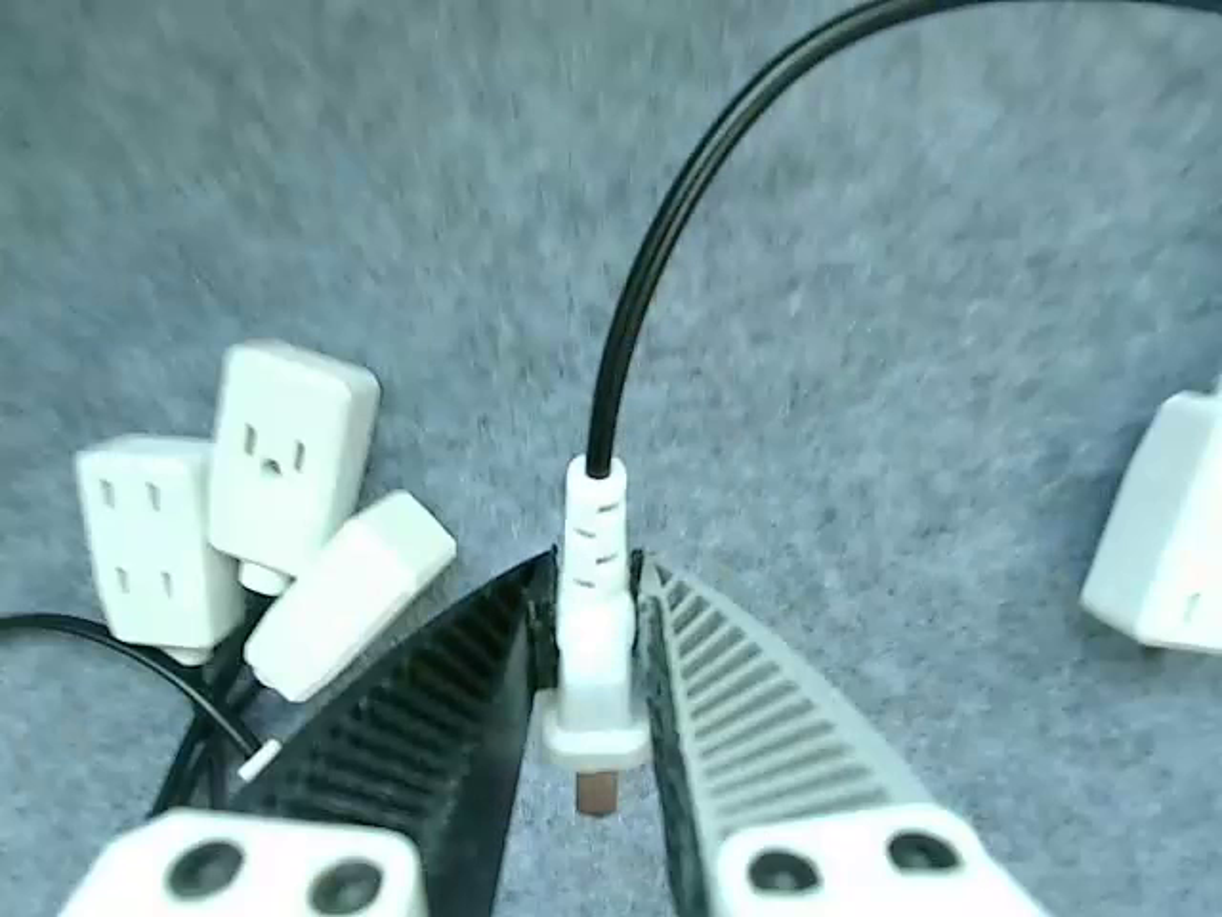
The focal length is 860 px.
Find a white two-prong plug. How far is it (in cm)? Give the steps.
Location: (1156, 574)
Opposite edges: (1151, 426), (1151, 644)
Apparent size = 644 − 426 = 218 px
Actual size ≈ 4.6 cm
Distance = focal length × actual size ÷ apparent size = 860 × 4.6 ÷ 218 = 18.1 cm
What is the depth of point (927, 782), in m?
0.213
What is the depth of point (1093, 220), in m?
0.183
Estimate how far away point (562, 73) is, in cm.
18.5
